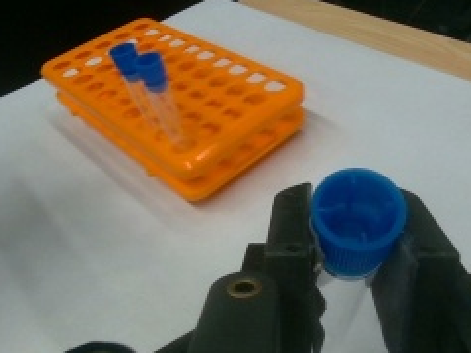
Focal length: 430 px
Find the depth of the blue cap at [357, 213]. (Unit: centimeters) 8.8
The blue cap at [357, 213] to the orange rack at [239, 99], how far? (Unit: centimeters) 25.6
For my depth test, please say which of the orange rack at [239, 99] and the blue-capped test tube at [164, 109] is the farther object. orange rack
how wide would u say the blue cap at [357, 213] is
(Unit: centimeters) 1.8
